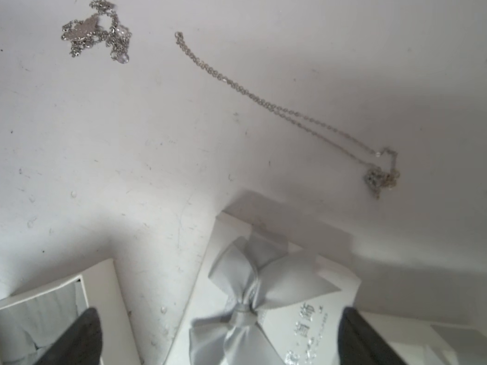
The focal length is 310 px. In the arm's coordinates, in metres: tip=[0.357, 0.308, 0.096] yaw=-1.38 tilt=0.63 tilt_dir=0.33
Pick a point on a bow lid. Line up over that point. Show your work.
Bow lid: at (258, 305)
Going straight down, the gripper lands at: (233, 279)
Error right in the picture: about 0.011 m
Error up in the picture: about -0.011 m
Picture right, in the arm's axes = (cos(yaw), sin(yaw)) = (cos(-1.38), sin(-1.38)) = (0.190, -0.982)
Picture up, in the arm's axes = (-sin(yaw), cos(yaw)) = (0.982, 0.190)
Move = error right * picture right + error up * picture up = 0.011 * (0.190, -0.982) + (-0.011) * (0.982, 0.190) = (-0.009, -0.013) m
New position = tip + move = (0.357, 0.308) + (-0.009, -0.013) = (0.348, 0.295) m
Distance to move = sqrt((-0.009)^2 + (-0.013)^2) = 0.016 m
Lined up to begin with (within 0.02 m)? 0.016 < 0.02, so yes
